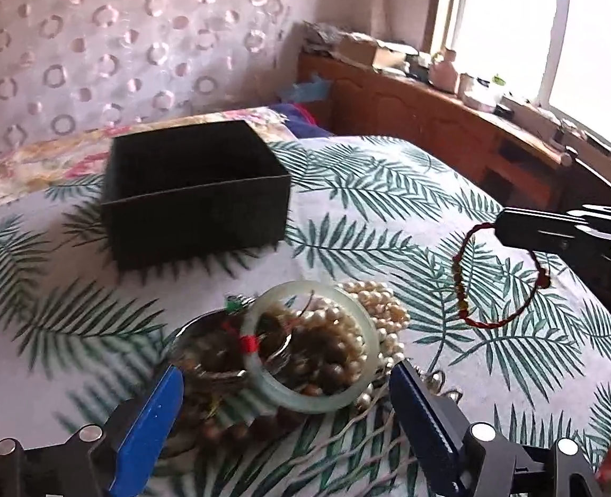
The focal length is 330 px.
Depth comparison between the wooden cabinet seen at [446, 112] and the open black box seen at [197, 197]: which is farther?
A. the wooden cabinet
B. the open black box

A.

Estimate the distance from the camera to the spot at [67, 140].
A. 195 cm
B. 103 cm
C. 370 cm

B.

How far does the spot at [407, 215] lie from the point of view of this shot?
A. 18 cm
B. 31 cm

B.

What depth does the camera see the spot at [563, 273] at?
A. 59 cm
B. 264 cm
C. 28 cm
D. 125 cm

C.

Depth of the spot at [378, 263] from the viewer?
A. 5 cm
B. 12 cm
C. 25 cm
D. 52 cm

C.

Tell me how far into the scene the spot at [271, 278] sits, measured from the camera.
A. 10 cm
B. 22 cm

B.

